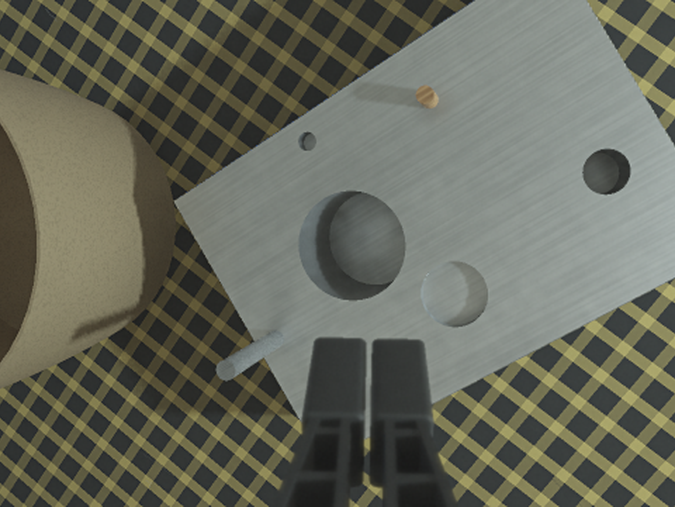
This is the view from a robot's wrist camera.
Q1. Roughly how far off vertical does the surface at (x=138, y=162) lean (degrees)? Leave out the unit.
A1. 5

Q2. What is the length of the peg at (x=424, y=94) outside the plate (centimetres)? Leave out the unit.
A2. 1.6

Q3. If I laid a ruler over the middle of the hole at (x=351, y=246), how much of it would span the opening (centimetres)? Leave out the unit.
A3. 4.7

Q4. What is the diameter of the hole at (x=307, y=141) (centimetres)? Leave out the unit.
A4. 0.8

